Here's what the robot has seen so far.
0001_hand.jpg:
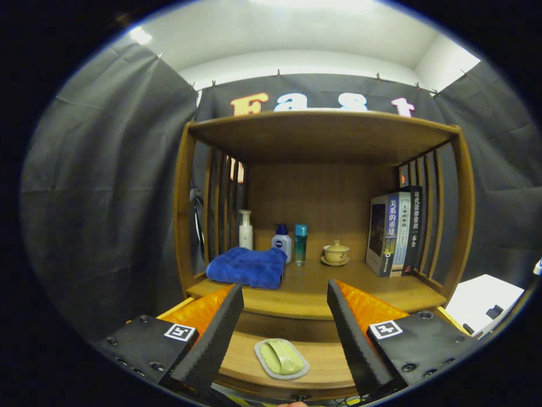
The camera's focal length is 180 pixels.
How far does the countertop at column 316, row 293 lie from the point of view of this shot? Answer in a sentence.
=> Judging by eye, the countertop at column 316, row 293 is 338 mm from the camera.
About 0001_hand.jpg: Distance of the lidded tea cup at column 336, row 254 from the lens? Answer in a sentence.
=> The distance from the camera to the lidded tea cup at column 336, row 254 is 503 mm.
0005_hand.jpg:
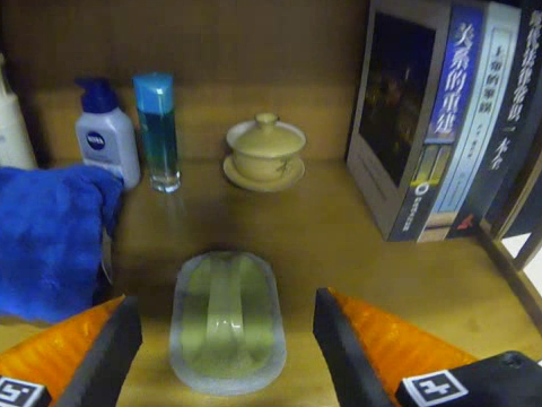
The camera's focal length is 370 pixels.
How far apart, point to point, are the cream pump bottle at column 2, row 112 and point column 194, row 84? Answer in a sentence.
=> The Euclidean distance from the cream pump bottle at column 2, row 112 to point column 194, row 84 measures 225 mm.
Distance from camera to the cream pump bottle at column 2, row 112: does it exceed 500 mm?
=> No.
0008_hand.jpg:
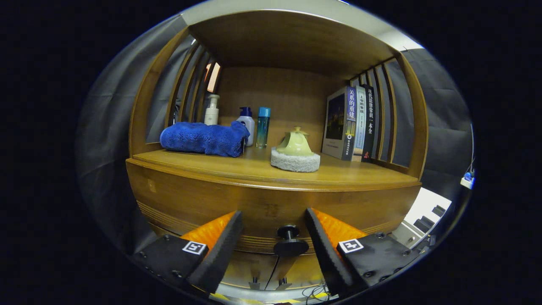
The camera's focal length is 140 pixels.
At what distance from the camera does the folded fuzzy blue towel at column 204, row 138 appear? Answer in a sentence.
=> The folded fuzzy blue towel at column 204, row 138 appears at a camera distance of 218 mm.
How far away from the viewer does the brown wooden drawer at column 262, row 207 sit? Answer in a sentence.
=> Relative to the camera, the brown wooden drawer at column 262, row 207 sits at a depth of 148 mm.
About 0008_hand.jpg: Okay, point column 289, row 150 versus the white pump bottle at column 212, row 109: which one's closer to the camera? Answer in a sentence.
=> Out of point column 289, row 150 and the white pump bottle at column 212, row 109, closest to the camera is point column 289, row 150.
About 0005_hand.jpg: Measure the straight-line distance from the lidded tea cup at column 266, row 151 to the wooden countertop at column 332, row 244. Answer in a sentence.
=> The real-world distance between the lidded tea cup at column 266, row 151 and the wooden countertop at column 332, row 244 is approximately 125 mm.
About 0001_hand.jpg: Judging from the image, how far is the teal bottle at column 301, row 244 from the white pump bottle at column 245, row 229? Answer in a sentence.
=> The straight-line distance between the teal bottle at column 301, row 244 and the white pump bottle at column 245, row 229 is 187 mm.
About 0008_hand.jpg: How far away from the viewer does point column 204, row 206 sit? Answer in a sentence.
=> The range from the camera to point column 204, row 206 is 148 mm.
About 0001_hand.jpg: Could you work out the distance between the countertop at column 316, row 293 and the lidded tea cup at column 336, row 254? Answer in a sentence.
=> From the countertop at column 316, row 293 to the lidded tea cup at column 336, row 254 it is 200 mm.
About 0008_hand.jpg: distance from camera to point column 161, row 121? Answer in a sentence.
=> Judging by eye, point column 161, row 121 is 722 mm from the camera.
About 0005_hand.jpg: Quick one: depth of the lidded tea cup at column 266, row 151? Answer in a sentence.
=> The lidded tea cup at column 266, row 151 sits 368 mm from the camera.
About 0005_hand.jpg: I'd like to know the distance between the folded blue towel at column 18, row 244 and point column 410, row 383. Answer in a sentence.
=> The folded blue towel at column 18, row 244 and point column 410, row 383 sit about 275 mm from each other.
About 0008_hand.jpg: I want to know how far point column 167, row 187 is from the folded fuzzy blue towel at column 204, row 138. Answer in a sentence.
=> The folded fuzzy blue towel at column 204, row 138 lies at a distance from point column 167, row 187 of about 116 mm.
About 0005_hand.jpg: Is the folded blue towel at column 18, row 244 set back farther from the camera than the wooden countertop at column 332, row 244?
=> No.
